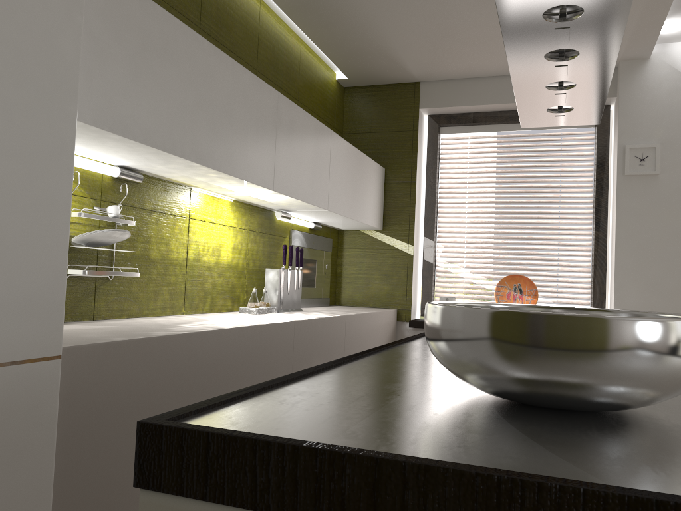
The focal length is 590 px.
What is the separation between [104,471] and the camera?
1.43 meters

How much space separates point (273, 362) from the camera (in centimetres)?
228

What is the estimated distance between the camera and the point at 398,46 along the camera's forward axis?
138 inches

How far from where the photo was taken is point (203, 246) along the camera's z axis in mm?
2626

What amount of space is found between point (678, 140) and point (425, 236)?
65.0 inches

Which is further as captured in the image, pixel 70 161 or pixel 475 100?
pixel 475 100

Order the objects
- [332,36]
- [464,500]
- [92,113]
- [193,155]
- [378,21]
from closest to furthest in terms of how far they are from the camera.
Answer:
[464,500] < [92,113] < [193,155] < [378,21] < [332,36]

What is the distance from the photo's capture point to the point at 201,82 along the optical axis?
2.00 meters

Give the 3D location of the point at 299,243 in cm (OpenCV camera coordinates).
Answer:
(-25, -7, 357)

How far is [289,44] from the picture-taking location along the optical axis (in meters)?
3.40

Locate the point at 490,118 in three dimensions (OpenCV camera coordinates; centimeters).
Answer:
(104, -95, 408)

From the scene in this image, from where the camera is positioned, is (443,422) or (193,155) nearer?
(443,422)

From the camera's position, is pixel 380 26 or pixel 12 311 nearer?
pixel 12 311

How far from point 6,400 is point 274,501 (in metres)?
0.96

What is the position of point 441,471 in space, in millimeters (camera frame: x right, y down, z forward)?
(68, 145, 396)

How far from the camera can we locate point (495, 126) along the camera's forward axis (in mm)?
4084

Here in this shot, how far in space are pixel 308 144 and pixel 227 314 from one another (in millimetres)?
906

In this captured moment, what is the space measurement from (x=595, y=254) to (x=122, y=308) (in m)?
2.96

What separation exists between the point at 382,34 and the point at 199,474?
10.6 feet

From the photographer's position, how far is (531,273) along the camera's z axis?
13.0 ft

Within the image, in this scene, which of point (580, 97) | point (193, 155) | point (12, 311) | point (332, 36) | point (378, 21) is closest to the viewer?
point (12, 311)

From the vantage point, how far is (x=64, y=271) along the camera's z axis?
1.29 m

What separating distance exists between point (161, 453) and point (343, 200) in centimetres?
292
